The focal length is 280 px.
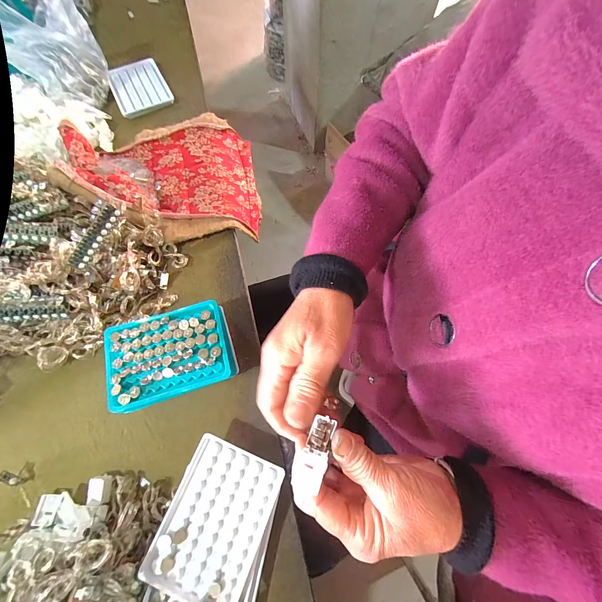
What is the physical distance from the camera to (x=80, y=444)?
327 millimetres

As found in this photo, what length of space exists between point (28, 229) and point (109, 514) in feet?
1.146

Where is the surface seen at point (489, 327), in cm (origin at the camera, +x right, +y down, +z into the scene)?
(13.3, 1.9, 20.1)

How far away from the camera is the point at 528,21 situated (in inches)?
6.50

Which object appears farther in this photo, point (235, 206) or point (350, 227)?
point (235, 206)

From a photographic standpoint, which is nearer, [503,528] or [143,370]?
[503,528]

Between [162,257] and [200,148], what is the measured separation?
0.694 ft

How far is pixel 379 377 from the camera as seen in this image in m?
0.410

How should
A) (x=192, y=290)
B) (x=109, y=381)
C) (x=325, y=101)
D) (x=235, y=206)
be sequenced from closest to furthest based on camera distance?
1. (x=109, y=381)
2. (x=192, y=290)
3. (x=235, y=206)
4. (x=325, y=101)

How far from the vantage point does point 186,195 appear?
1.463ft

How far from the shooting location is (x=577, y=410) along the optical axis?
0.579ft

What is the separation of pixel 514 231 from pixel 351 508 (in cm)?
22.9

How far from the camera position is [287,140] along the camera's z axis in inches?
59.25

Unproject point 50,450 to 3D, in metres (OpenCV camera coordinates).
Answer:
(-0.289, 0.173, 0.328)

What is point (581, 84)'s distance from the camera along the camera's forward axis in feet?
0.396

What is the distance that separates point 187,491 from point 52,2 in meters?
0.733

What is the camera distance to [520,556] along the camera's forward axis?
198 millimetres

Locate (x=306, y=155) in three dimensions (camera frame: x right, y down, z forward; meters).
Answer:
(0.028, -0.722, 1.411)

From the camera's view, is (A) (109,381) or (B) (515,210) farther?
(A) (109,381)

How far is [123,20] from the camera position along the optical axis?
0.645 m

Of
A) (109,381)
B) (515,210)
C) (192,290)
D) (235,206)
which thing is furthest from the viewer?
(235,206)

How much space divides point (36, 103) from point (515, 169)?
681mm

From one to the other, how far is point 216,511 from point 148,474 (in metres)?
0.095
